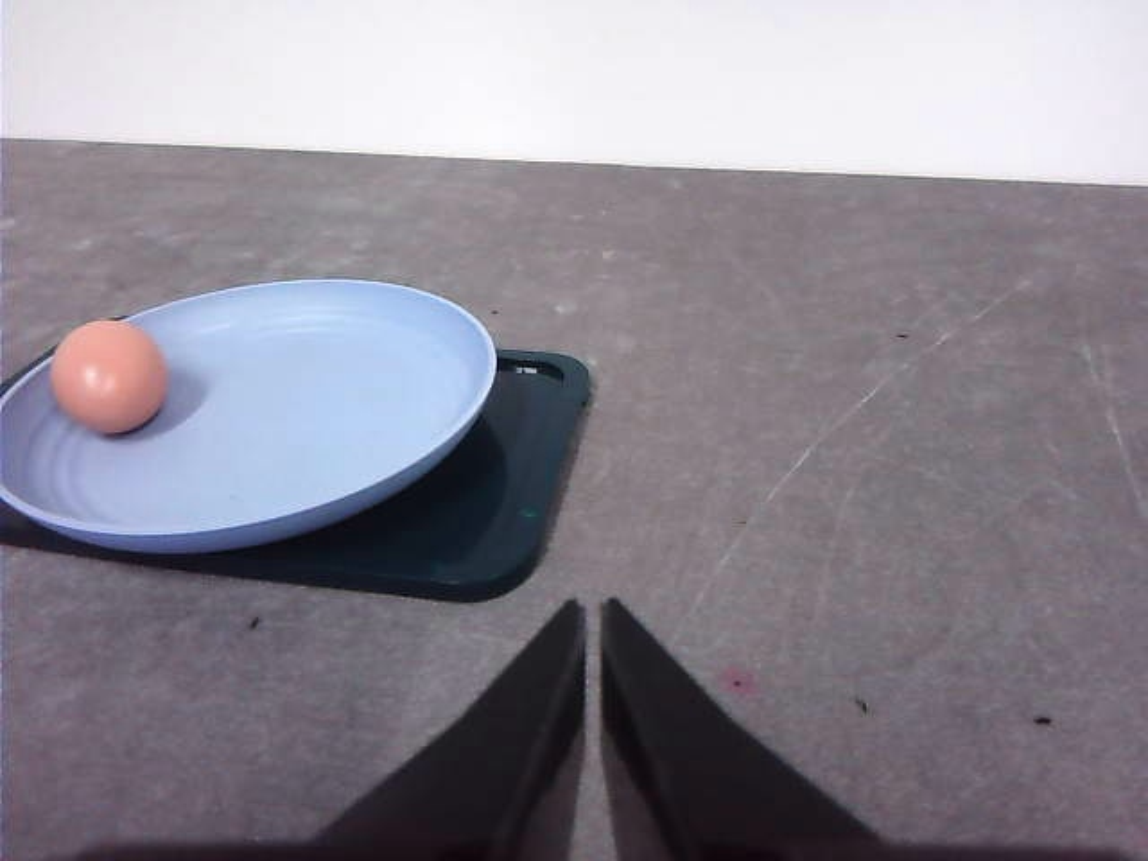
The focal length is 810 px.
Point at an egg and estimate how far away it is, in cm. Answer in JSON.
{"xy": [110, 368], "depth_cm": 32.9}
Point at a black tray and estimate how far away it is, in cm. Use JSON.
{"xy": [460, 537], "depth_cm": 30.0}
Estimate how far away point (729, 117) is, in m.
0.668
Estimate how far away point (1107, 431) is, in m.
0.369
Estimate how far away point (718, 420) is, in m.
0.374
